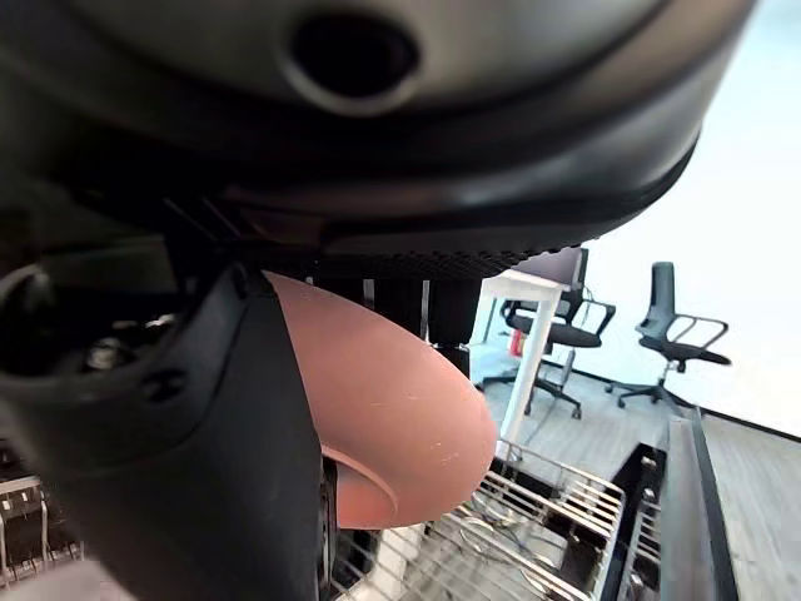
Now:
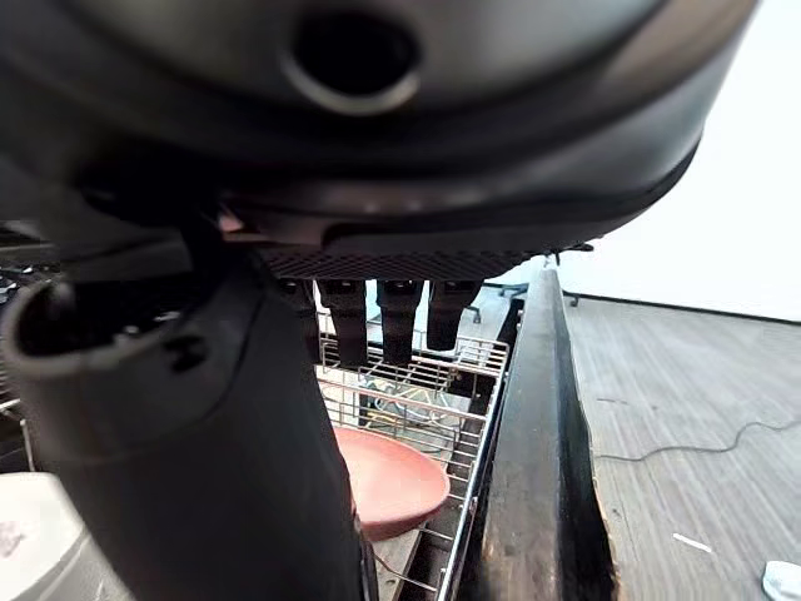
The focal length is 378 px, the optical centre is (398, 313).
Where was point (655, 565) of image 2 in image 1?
out of view
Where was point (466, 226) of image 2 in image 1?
on the gripper
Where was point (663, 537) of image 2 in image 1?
out of view
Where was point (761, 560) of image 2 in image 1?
out of view
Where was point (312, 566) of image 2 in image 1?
out of view
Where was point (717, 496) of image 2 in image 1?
out of view
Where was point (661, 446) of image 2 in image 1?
out of view
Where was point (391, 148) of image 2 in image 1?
on the gripper
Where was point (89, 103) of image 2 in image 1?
on the gripper
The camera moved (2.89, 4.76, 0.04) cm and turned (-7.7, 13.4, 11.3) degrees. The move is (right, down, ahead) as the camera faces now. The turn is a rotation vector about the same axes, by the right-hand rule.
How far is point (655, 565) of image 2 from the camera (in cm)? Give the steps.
Same point in image 1: out of view, so can't triangulate
Depth by eye ≈ 78.3 cm
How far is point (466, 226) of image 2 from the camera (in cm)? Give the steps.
Same point in image 1: it moves with the camera, so can't triangulate
Depth by eye ≈ 6.4 cm
